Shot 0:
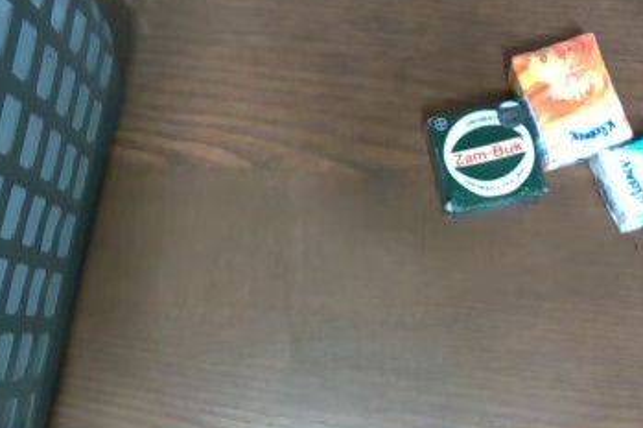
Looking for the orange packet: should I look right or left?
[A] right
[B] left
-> A
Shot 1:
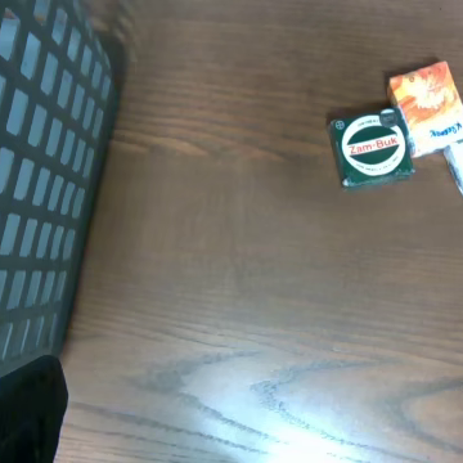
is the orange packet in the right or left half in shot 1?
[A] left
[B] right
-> B
